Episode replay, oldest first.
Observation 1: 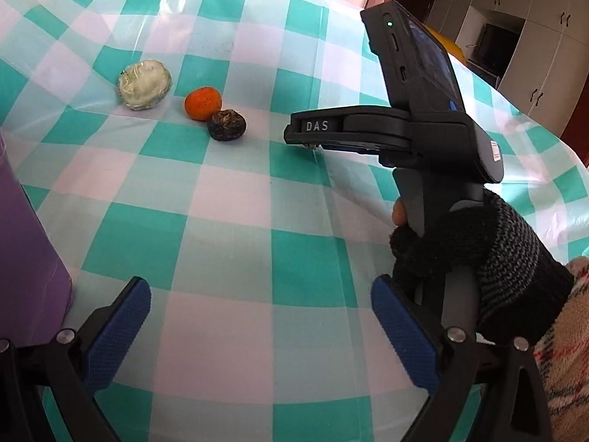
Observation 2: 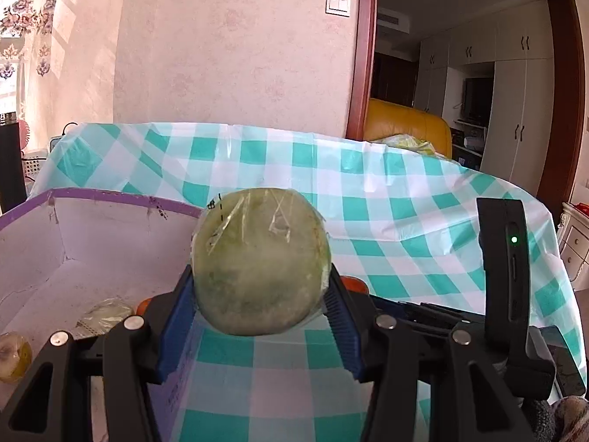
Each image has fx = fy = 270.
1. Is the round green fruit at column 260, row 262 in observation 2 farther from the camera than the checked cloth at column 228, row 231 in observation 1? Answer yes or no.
No.
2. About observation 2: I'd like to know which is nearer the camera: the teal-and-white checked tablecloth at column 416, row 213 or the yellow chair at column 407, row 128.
The teal-and-white checked tablecloth.
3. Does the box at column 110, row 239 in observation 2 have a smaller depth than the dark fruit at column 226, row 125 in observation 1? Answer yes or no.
No.
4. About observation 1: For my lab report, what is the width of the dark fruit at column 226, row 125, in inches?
1.4 inches.
